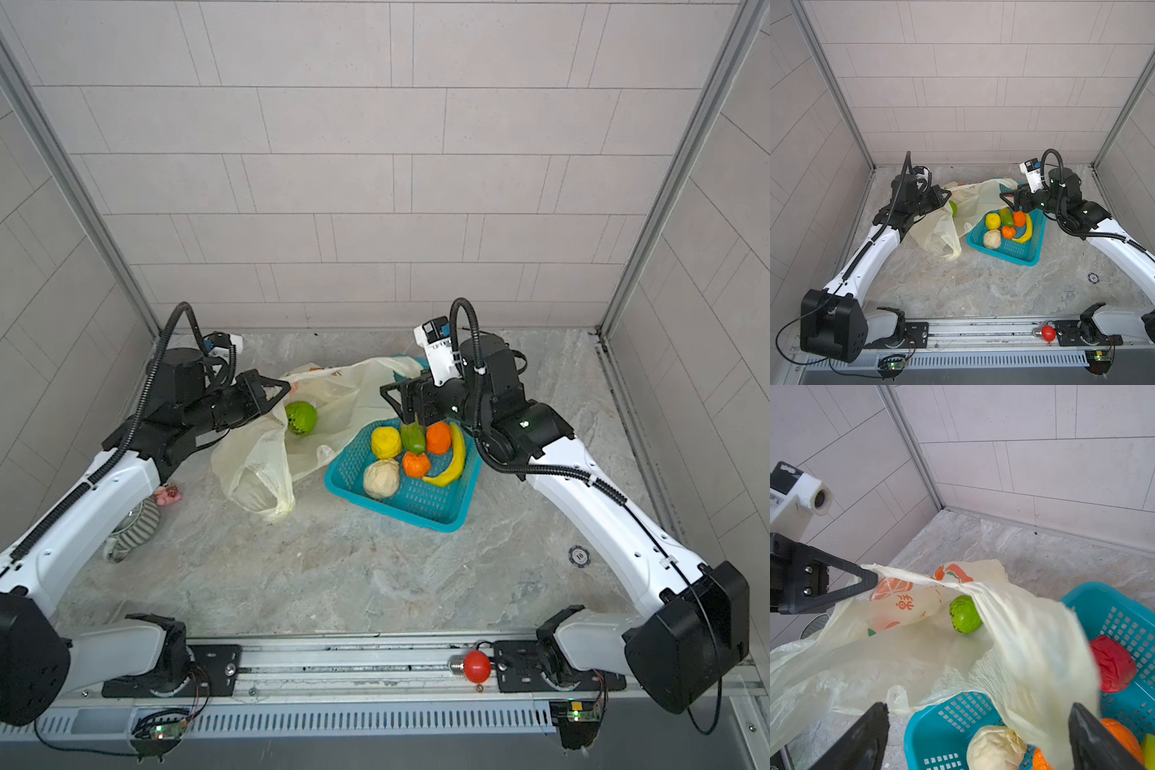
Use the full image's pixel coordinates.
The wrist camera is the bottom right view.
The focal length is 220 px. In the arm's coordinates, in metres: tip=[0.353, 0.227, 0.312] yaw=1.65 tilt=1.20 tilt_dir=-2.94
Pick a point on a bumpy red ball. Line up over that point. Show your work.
Bumpy red ball: pixel (1113, 663)
Where the gripper would land: (1035, 762)
Offset right in the picture ≈ 0.124 m
Offset up in the picture ≈ 0.094 m
Picture right, in the arm's axes = (cos(yaw), sin(yaw)) = (cos(1.65), sin(1.65)) = (-0.079, 0.997)
Picture up, in the arm's axes = (-sin(yaw), cos(yaw)) = (-0.997, -0.079)
Move = offset right × picture right + offset up × picture up = 0.124 × (-0.079, 0.997) + 0.094 × (-0.997, -0.079) = (-0.104, 0.116) m
Target = tip + move = (0.353, 0.227) + (-0.104, 0.116) = (0.249, 0.343) m
Length of the move = √((-0.104)² + 0.116²) = 0.156 m
Lined up to begin with (within 0.02 m)? 0.156 ≥ 0.02, so no
